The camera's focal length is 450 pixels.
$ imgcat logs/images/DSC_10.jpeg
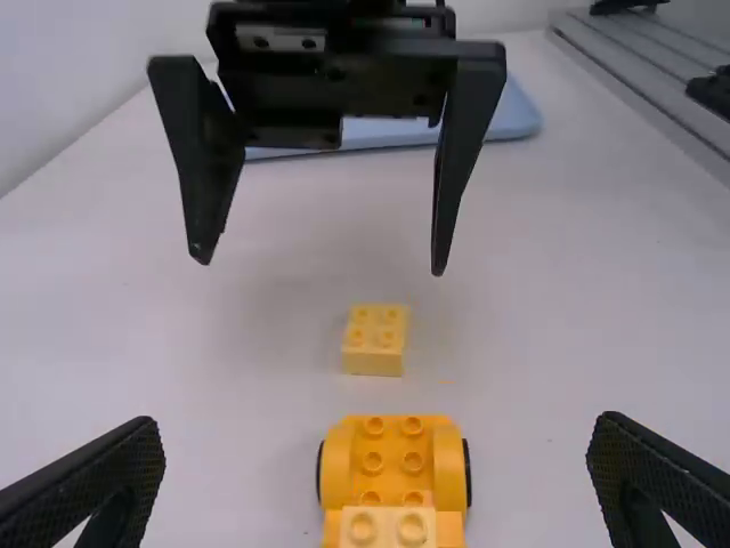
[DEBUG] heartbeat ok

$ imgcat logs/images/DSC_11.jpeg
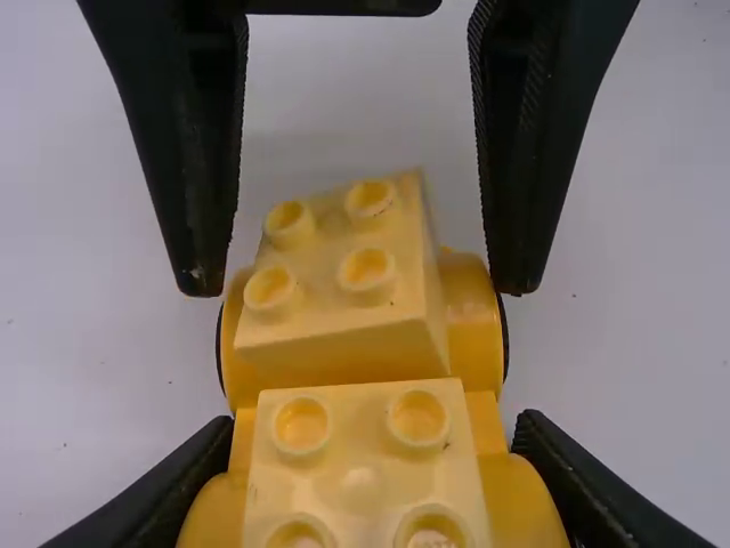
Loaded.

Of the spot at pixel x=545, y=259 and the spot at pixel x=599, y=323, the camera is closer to the spot at pixel x=545, y=259.
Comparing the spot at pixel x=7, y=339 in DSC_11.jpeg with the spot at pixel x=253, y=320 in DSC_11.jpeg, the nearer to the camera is the spot at pixel x=253, y=320 in DSC_11.jpeg.
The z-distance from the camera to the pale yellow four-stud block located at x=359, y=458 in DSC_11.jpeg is 61 mm.
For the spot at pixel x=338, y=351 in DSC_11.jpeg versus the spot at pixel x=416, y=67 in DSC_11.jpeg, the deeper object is the spot at pixel x=416, y=67 in DSC_11.jpeg.
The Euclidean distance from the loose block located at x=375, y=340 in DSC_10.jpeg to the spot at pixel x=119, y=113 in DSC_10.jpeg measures 603 mm.
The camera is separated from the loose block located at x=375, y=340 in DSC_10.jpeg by 233 mm.
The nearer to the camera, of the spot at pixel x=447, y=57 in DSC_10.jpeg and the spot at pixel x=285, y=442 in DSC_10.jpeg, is the spot at pixel x=447, y=57 in DSC_10.jpeg.
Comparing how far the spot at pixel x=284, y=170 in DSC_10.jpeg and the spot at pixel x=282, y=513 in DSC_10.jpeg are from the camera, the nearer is the spot at pixel x=282, y=513 in DSC_10.jpeg.
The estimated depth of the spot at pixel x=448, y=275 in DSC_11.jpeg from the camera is 91 mm.
